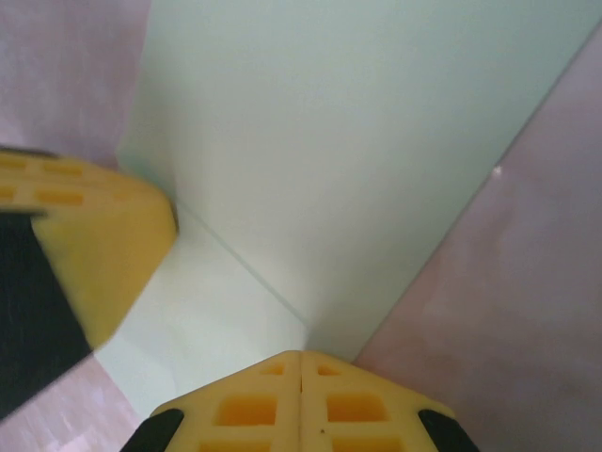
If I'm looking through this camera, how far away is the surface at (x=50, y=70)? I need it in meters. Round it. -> Looks like 0.13 meters.
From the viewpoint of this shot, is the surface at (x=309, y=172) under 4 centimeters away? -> No
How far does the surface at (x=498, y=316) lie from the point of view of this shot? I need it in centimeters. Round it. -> The surface at (x=498, y=316) sits about 7 centimeters away.
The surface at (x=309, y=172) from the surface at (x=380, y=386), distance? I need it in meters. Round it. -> 0.05 meters
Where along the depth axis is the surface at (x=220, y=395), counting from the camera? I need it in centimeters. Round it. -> Depth: 7 centimeters.
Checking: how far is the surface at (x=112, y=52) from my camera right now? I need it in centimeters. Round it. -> Depth: 11 centimeters.
